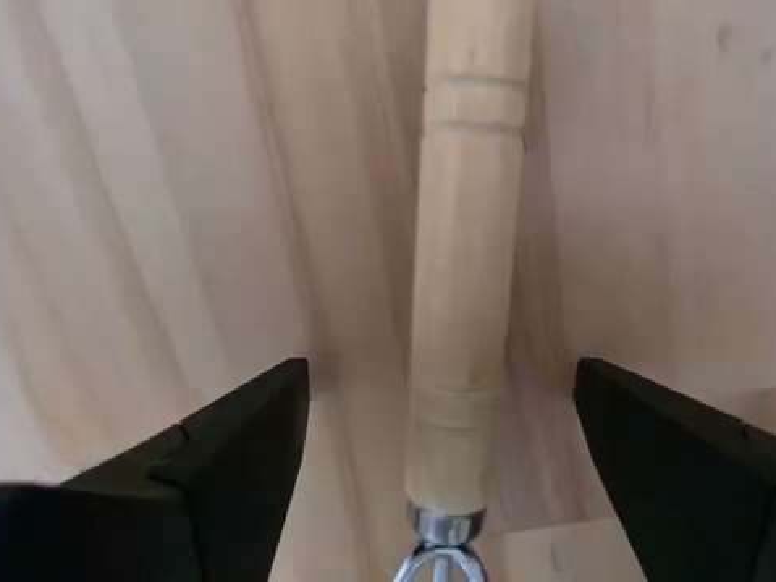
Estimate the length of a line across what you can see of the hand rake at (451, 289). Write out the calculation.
True size ≈ 1.7 cm
Endpoints: (413, 288), (510, 293)
Size in pixels = √((510 − 413)² + (293 − 288)²) = 97 px
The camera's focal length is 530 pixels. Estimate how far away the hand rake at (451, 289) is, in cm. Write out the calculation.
Depth = focal length × true size / size in pixels = 530 × 1.7 / 97 = 9.3 cm
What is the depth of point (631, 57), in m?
0.093
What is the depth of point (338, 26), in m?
0.092
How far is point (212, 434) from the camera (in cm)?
7.3
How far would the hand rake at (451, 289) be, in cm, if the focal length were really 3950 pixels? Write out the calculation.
Depth = focal length × true size / size in pixels = 3950 × 1.7 / 97 = 69.2 cm
